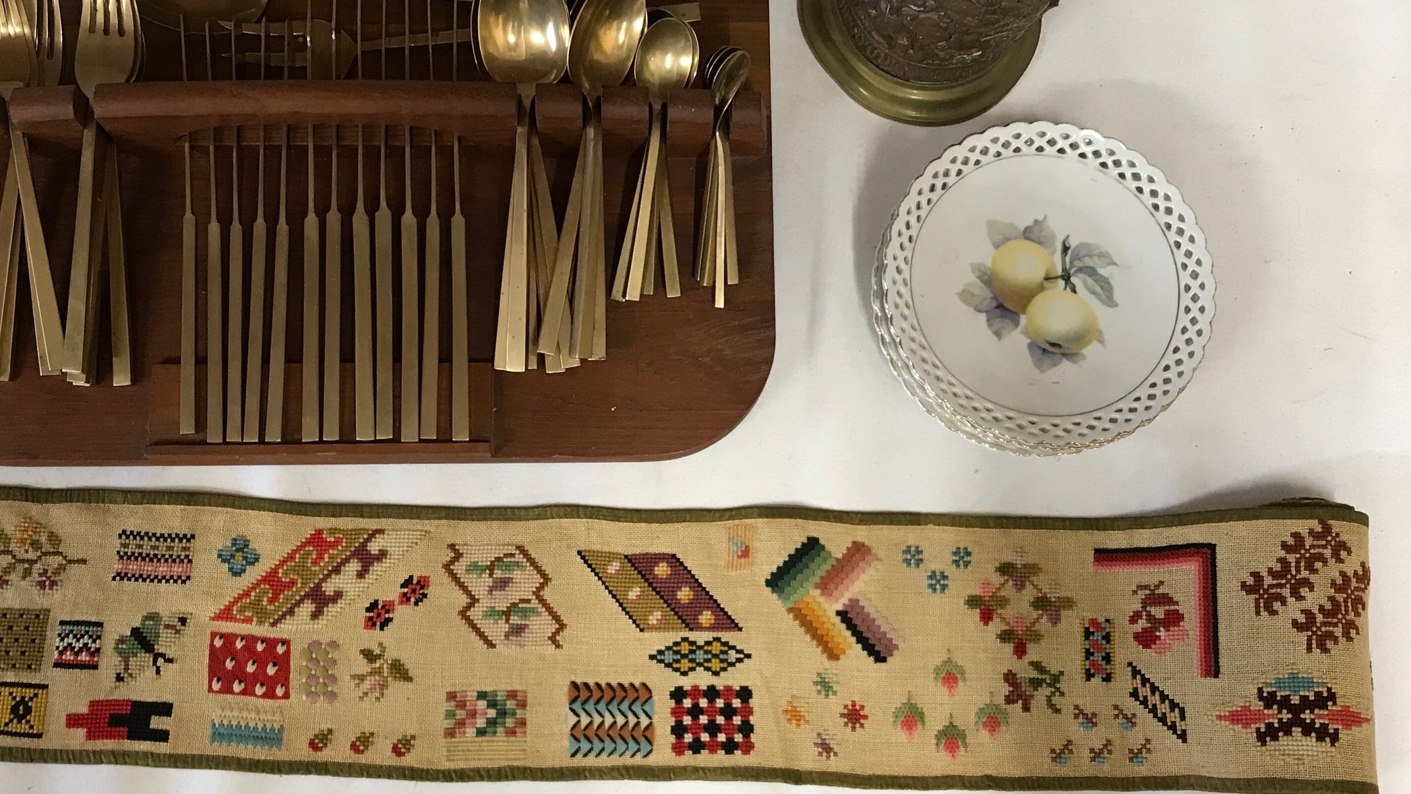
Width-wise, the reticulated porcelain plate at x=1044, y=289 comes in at 0.153 m.
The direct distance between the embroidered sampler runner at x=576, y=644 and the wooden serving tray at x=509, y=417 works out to 0.114 m.
